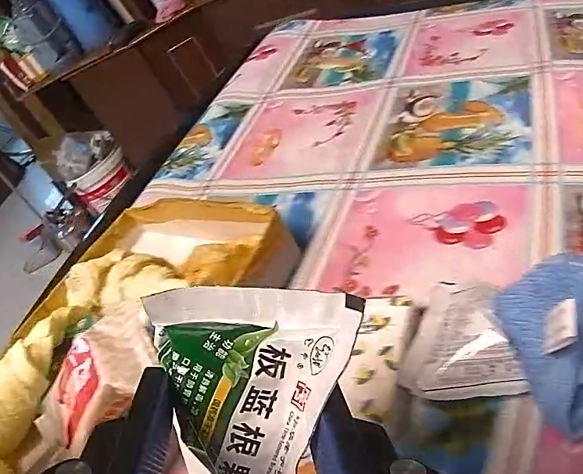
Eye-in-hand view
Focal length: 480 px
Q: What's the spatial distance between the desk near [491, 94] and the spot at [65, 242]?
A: About 2185 mm.
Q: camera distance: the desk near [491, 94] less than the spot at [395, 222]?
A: No.
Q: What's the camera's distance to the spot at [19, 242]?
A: The depth is 2624 mm.
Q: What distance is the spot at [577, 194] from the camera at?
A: Close to 270 mm.
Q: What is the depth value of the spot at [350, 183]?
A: It's about 374 mm away.
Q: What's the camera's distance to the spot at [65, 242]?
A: It's 2155 mm away.
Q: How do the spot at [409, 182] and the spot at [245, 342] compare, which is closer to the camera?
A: The spot at [245, 342] is closer to the camera.
